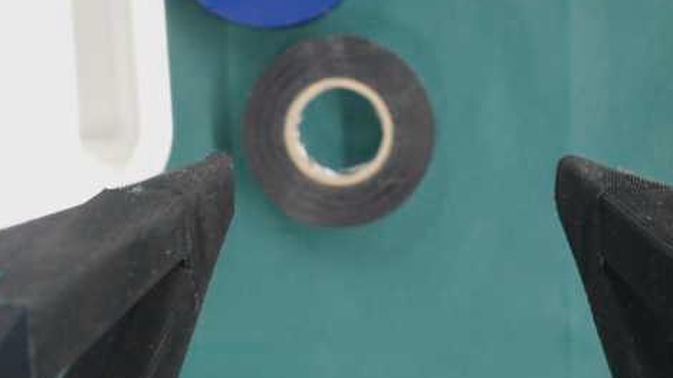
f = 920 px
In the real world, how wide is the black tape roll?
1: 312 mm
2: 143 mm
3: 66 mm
3: 66 mm
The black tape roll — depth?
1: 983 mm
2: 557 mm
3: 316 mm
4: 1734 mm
3: 316 mm
